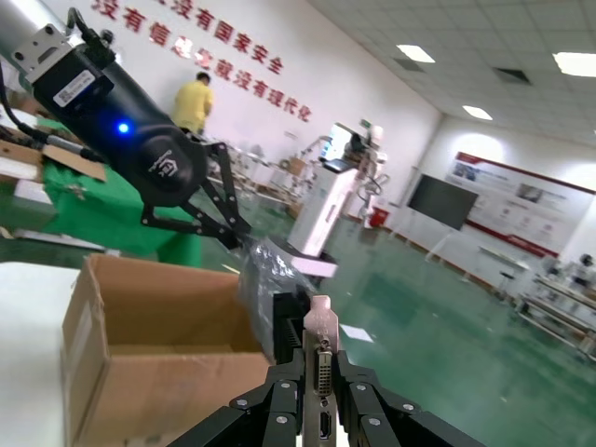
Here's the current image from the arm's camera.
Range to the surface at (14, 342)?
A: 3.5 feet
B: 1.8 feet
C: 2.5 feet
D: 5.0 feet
B

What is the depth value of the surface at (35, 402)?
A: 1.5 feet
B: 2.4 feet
A

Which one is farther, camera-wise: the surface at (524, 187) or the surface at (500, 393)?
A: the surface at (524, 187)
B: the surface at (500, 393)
A

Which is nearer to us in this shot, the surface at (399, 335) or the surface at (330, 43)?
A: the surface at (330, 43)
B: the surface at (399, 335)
B

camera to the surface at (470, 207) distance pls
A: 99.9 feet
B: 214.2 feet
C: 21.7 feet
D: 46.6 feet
C

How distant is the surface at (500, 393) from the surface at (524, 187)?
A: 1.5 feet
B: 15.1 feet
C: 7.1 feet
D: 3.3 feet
B

